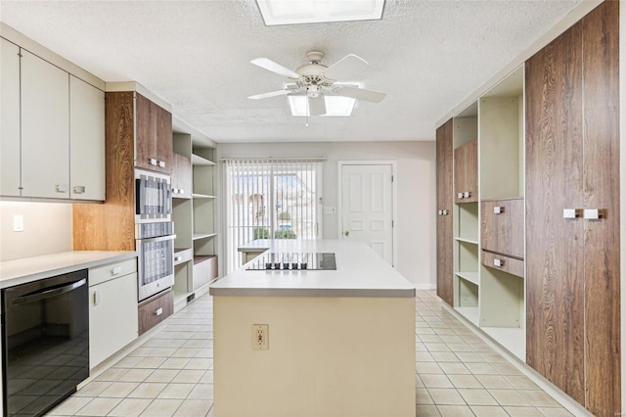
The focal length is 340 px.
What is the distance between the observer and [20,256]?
2.51 metres

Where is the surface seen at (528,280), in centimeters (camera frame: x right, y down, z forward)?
(153, 51, 243)

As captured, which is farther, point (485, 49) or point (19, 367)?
point (485, 49)

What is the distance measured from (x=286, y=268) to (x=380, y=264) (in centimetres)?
62

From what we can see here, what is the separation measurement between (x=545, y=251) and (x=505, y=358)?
1.11m

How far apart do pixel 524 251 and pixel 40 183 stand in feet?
11.2

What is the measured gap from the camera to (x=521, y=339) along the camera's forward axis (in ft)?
9.48

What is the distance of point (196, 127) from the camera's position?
464cm

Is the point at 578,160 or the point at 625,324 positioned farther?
the point at 578,160

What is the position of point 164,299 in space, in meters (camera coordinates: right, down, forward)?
(-1.51, 0.92, 3.50)

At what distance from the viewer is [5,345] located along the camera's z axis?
1.79 meters

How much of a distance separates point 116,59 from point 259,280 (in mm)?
2024

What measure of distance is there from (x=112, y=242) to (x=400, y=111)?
319cm

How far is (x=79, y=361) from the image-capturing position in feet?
7.55

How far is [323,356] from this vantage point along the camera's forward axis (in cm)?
165

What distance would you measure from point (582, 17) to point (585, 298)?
1.52m

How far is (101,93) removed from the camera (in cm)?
295

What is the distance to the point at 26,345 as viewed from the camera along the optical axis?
6.28 feet

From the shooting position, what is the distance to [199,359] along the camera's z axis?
2830 mm

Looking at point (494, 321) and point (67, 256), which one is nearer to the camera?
point (67, 256)

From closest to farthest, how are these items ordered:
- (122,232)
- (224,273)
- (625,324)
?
(625,324), (122,232), (224,273)

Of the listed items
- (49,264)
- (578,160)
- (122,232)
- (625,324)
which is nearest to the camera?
(625,324)

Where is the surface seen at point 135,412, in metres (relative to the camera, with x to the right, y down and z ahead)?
(-1.08, 1.24, 2.09)
